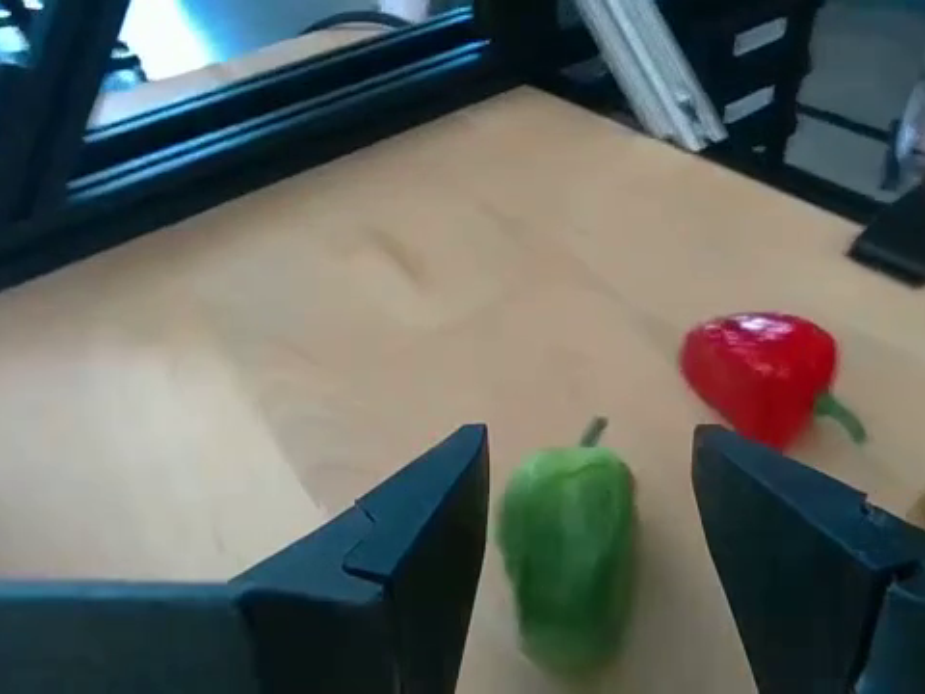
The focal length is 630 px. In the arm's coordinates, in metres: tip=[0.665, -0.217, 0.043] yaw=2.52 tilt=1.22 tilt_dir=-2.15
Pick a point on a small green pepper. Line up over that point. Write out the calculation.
Small green pepper: pixel (567, 534)
Spot straight below the gripper: (598, 463)
Offset right in the image ≈ -0.005 m
Offset up in the image ≈ -0.015 m
Image right, in the arm's axes = (cos(yaw), sin(yaw)) = (cos(2.52), sin(2.52)) = (-0.813, 0.582)
Image up, in the arm's axes = (-sin(yaw), cos(yaw)) = (-0.582, -0.813)
Move = offset right × image right + offset up × image up = -0.005 × (-0.813, 0.582) + (-0.015) × (-0.582, -0.813) = (0.013, 0.009) m
Goal = tip + move = (0.665, -0.217) + (0.013, 0.009) = (0.678, -0.208) m
Distance to move = √(0.013² + 0.009²) = 0.016 m
Lined up before moving (within 0.02 m)? 0.016 < 0.02, so yes
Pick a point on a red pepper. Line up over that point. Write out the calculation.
Red pepper: pixel (764, 373)
Spot straight below the gripper: (598, 463)
Offset right in the image ≈ 0.036 m
Offset up in the image ≈ 0.026 m
Image right, in the arm's axes = (cos(yaw), sin(yaw)) = (cos(2.52), sin(2.52)) = (-0.813, 0.582)
Image up, in the arm's axes = (-sin(yaw), cos(yaw)) = (-0.582, -0.813)
Move = offset right × image right + offset up × image up = 0.036 × (-0.813, 0.582) + 0.026 × (-0.582, -0.813) = (-0.044, 0.000) m
Goal = tip + move = (0.665, -0.217) + (-0.044, 0.000) = (0.621, -0.217) m
Distance to move = √((-0.044)² + 0.000²) = 0.044 m
Lined up before moving (within 0.02 m)? 0.044 ≥ 0.02, so no
